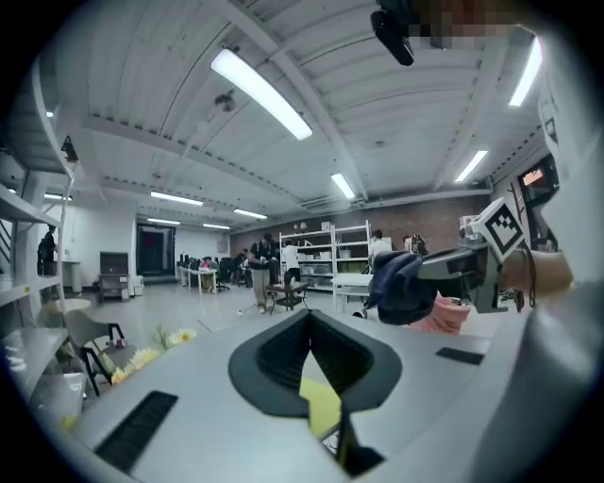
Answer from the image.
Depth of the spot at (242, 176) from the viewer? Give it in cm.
Depth: 263.4 centimetres.
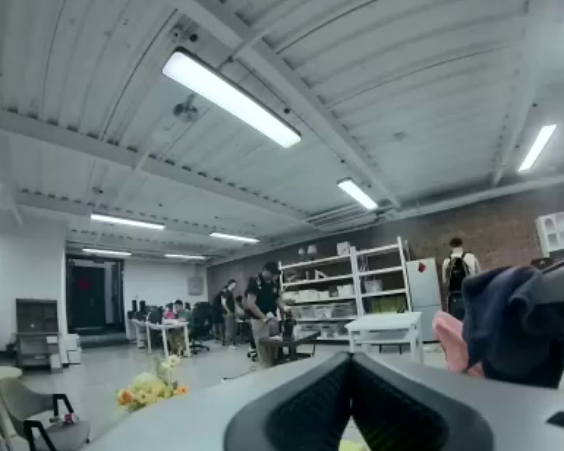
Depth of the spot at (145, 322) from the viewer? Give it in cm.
Depth: 491.9 centimetres.
